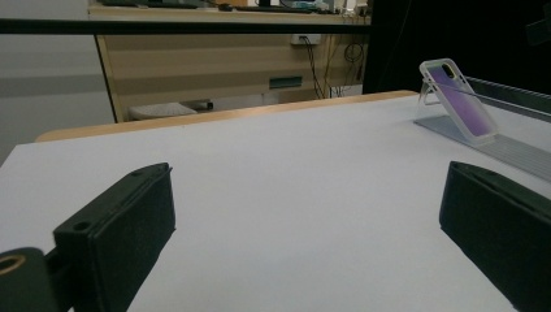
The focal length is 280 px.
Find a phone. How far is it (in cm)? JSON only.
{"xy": [441, 72], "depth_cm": 45.1}
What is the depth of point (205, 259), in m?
0.207
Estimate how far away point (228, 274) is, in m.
0.195
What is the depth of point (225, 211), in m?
0.255
